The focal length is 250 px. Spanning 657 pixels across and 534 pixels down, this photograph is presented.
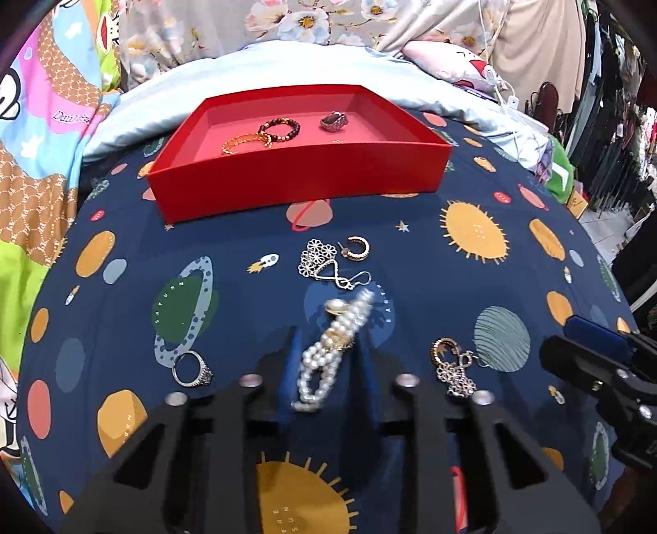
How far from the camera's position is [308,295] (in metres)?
0.146

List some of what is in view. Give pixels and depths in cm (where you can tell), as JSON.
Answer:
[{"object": "dark bead bracelet", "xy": [283, 128]}, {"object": "white pearl bracelet", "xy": [329, 349]}, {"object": "silver ring", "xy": [190, 370]}, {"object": "flower earring", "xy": [316, 256], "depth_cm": 16.1}, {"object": "red box", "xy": [299, 181], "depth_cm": 17.8}, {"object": "gold hoop", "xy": [357, 248]}]

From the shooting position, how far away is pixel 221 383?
11.0 cm

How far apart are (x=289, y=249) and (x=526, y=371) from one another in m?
0.179

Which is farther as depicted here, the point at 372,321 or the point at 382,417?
the point at 372,321

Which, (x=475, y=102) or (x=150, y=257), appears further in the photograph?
(x=475, y=102)

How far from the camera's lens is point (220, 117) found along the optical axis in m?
0.306

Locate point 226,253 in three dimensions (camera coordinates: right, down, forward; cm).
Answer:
(-6.9, -0.9, 16.1)

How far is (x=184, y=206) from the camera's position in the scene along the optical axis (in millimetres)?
167

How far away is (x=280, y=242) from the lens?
16.9cm

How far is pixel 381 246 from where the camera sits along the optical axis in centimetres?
17.2

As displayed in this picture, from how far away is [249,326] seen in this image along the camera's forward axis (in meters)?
0.131

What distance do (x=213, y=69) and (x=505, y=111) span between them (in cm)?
92.6

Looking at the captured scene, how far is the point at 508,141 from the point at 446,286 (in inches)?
21.34

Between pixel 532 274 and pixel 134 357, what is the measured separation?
0.973 feet

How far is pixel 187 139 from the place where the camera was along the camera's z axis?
219 mm

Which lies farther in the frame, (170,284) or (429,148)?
(429,148)

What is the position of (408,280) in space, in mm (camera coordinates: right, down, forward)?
(51, 8, 155)
